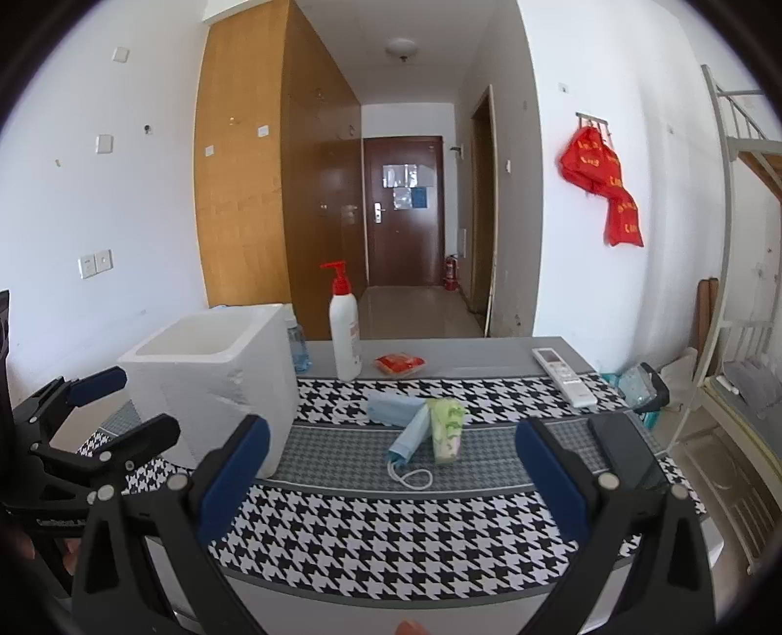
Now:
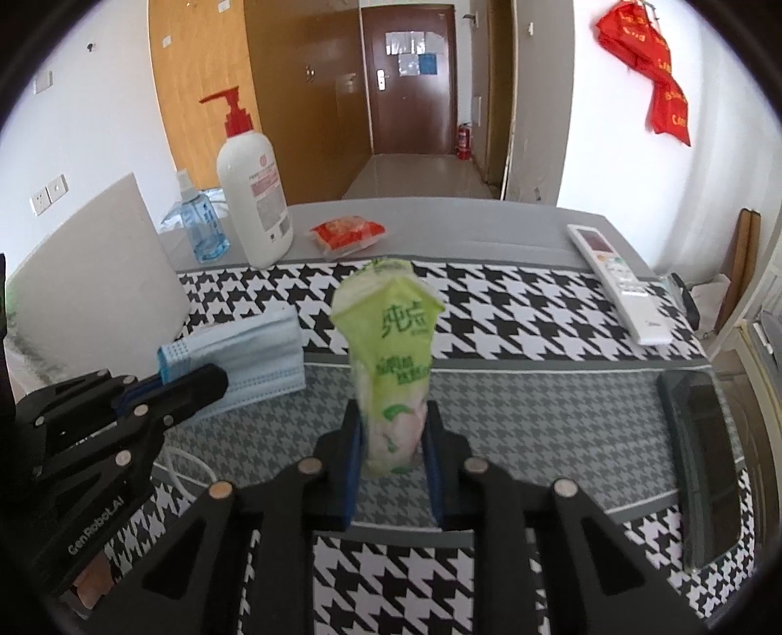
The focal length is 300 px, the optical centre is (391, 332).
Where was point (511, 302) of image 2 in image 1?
[499, 397]
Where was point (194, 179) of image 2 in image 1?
[220, 292]
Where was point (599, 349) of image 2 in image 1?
[550, 414]
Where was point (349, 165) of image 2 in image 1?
hidden
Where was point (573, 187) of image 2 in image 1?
[547, 309]
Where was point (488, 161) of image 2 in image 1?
[473, 292]
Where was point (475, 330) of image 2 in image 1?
[482, 411]
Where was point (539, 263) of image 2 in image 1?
[515, 375]
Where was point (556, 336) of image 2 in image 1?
[525, 410]
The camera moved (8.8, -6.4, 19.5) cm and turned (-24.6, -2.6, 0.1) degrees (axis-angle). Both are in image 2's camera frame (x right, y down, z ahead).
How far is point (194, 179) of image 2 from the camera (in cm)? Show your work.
In image 1: (220, 292)
Lens distortion: too large to triangulate
Estimated depth ~ 117.2 cm
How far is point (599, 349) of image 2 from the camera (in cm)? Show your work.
In image 1: (550, 414)
Lens distortion: too large to triangulate
Estimated depth ~ 19.8 cm
